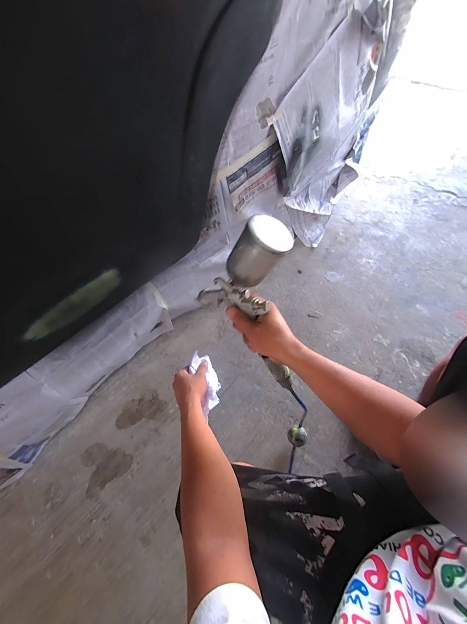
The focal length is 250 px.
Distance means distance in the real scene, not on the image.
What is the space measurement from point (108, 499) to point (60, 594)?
0.655 feet

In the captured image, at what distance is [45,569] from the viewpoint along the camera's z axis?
65.0cm

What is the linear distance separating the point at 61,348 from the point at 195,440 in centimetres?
47.1

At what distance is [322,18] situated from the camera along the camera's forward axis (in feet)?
1.90

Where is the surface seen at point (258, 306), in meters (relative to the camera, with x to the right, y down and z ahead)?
(0.039, -0.009, 0.385)

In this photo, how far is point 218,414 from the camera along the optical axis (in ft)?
2.78

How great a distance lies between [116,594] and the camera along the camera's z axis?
61.1 centimetres

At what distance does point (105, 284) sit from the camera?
24.43 inches

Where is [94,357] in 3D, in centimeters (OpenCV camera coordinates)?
(-42.3, 13.9, 75.4)

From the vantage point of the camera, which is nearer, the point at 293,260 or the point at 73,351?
the point at 73,351

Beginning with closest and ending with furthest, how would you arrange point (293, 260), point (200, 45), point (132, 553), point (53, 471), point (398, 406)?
point (398, 406) < point (200, 45) < point (132, 553) < point (53, 471) < point (293, 260)

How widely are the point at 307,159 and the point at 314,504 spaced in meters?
0.96

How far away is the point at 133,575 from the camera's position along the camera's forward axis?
0.62 meters

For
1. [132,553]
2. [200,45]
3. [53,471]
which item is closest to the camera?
[200,45]

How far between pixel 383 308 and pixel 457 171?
1.14m

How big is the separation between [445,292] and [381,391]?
3.250ft

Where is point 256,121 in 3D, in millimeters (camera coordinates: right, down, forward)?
(59, -483, 630)

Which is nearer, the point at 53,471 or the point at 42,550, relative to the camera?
the point at 42,550

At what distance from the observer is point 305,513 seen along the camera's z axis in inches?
15.36

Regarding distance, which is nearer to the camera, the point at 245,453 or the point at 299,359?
the point at 299,359

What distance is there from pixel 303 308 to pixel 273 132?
628mm

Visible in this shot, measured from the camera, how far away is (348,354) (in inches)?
36.35

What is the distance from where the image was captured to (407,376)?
871 mm
